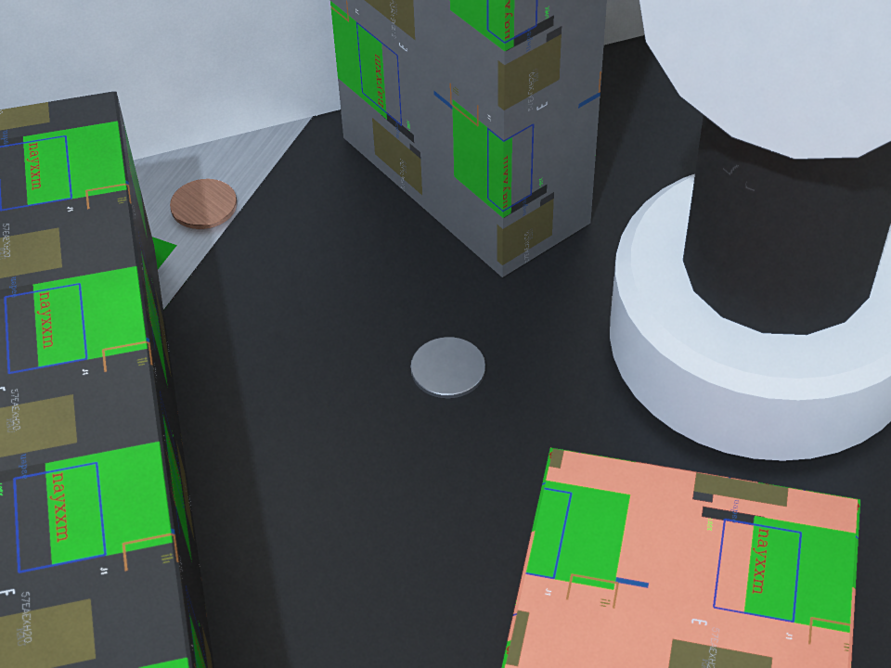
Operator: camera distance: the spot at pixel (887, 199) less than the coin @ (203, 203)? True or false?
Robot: True.
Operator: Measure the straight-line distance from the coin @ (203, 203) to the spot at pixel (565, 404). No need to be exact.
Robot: Straight line: 5 in.
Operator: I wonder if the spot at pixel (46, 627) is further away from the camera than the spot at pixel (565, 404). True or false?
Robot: False.
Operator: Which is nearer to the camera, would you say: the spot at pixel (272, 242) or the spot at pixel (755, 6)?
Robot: The spot at pixel (755, 6) is the nearer one.
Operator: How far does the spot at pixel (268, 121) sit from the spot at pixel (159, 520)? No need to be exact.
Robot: About 8 in apart.
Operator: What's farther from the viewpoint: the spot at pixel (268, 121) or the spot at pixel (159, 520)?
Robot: The spot at pixel (268, 121) is further away.
